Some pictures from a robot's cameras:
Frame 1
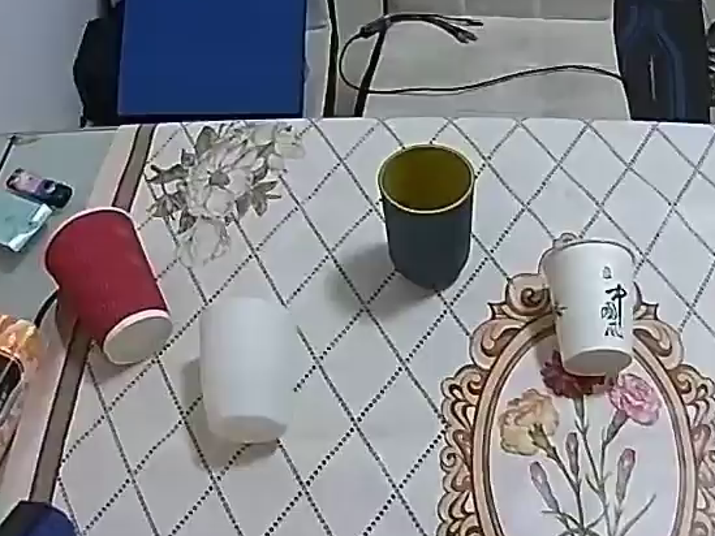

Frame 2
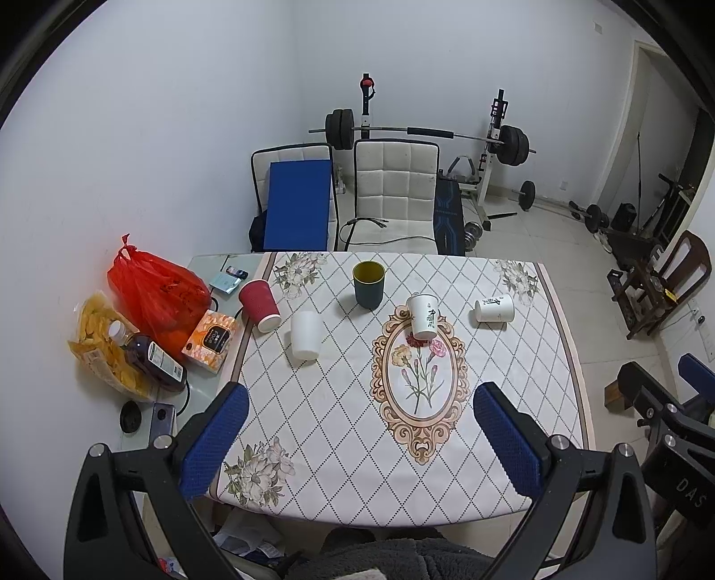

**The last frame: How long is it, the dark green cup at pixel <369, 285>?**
Best guess, 11.4 cm.

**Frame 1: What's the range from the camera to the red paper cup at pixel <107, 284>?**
Maybe 59.3 cm.

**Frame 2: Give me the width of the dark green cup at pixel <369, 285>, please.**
Maybe 6.8 cm.

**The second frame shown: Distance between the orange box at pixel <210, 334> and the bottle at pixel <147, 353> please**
I get 16.7 cm.

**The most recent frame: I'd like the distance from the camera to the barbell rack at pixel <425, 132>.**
Looks like 161.9 cm.

